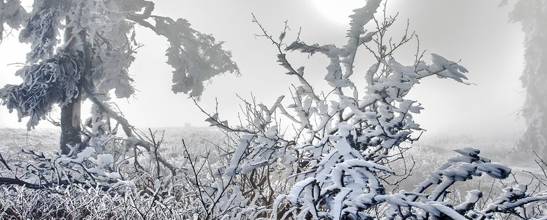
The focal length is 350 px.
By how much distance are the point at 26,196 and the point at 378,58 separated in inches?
137

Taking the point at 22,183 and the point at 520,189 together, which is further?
the point at 22,183

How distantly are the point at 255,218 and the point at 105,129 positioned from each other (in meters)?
7.25

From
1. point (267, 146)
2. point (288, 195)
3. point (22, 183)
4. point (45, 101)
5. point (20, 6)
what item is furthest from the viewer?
point (20, 6)

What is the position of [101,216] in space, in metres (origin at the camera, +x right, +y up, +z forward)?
(-1.21, -0.75, 2.55)

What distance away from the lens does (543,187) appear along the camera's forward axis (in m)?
13.6

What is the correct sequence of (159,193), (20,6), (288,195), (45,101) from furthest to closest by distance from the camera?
(20,6), (45,101), (159,193), (288,195)

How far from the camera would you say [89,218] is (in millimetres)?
2417

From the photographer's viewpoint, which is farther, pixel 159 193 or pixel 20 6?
pixel 20 6

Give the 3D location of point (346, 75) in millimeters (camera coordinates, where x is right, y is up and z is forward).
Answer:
(407, 192, 1916)

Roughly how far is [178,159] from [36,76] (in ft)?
25.5

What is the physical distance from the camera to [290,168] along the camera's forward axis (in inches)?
79.6

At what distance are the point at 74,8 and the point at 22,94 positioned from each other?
1.95 m

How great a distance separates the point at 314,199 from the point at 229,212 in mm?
1182

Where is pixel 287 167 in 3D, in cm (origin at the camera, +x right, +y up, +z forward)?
(8, -32, 198)

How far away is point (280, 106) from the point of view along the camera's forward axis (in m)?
2.21

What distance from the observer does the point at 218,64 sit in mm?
9268

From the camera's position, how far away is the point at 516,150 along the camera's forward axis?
52.6 feet

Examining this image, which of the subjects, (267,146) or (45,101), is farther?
(45,101)

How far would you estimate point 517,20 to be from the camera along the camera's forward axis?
15995 millimetres

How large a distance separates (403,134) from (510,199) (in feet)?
1.84

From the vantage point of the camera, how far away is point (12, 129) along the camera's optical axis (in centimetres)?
2333

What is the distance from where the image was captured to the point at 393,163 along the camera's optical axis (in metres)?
17.2
